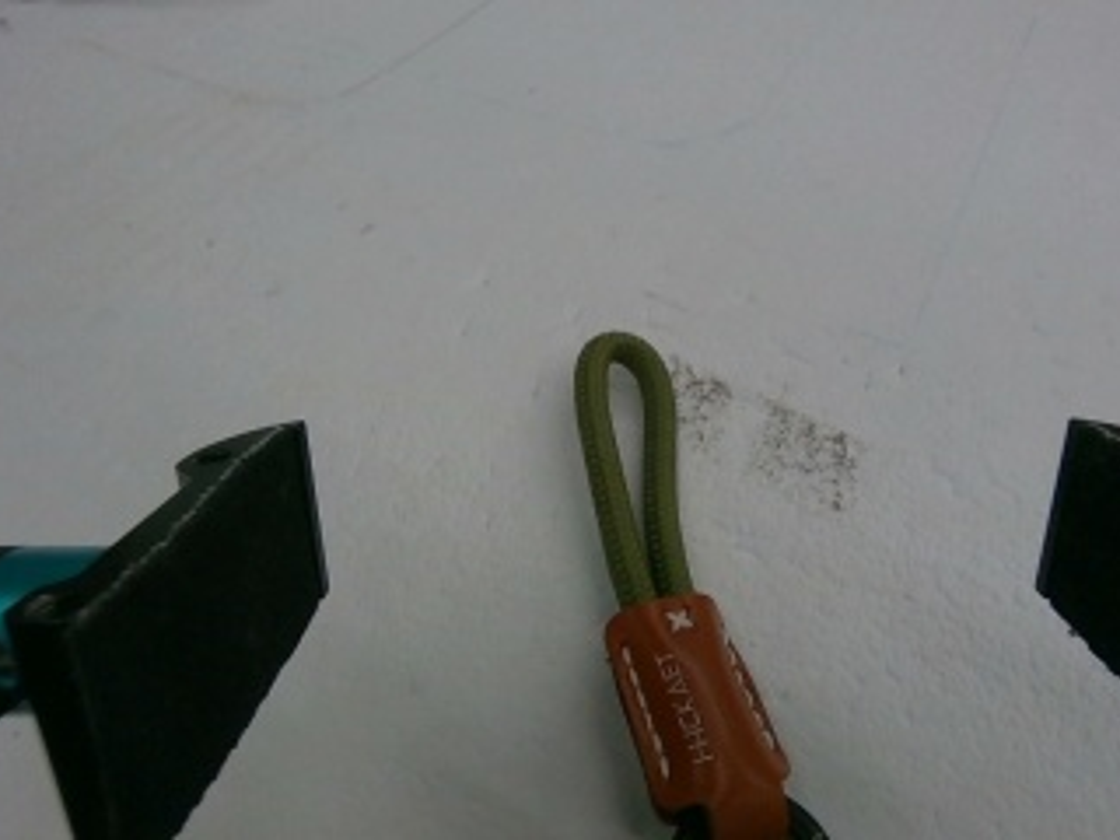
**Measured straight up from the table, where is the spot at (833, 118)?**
0.0 cm

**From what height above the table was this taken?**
13.6 cm

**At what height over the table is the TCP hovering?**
4.4 cm

